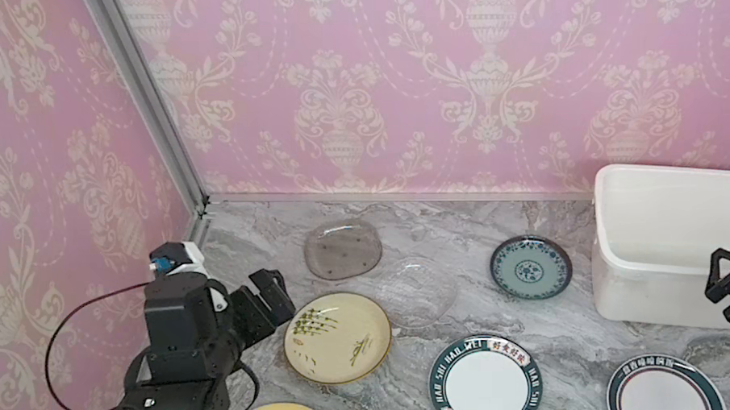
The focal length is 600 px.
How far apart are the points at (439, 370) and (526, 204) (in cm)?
43.0
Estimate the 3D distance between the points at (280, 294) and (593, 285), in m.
0.612
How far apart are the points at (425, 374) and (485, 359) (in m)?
0.104
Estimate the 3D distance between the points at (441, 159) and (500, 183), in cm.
13.7
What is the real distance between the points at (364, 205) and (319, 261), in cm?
16.7
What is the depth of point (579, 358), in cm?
100.2
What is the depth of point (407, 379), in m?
0.978
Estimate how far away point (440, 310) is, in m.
1.061
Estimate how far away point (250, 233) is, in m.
1.183
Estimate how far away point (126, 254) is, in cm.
102.1
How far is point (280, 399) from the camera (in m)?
0.952
